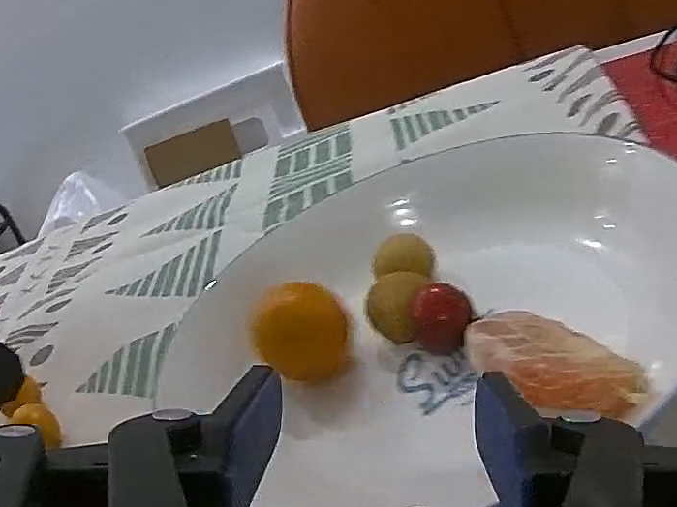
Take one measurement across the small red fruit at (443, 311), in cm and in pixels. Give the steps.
Actual size ≈ 2.5 cm
Edge pixels: (427, 350), (454, 286)
Apparent size = √((454 - 427)² + (350 - 286)²) = 69 px
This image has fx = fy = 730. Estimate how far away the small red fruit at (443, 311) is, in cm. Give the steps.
Distance from the camera = focal length · actual size / apparent size = 730 · 2.5 / 69 = 26.4 cm
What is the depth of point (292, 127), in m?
1.790
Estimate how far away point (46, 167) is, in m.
1.861
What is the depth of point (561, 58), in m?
0.489
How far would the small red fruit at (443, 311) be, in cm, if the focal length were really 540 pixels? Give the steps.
Distance from the camera = focal length · actual size / apparent size = 540 · 2.5 / 69 = 19.6 cm
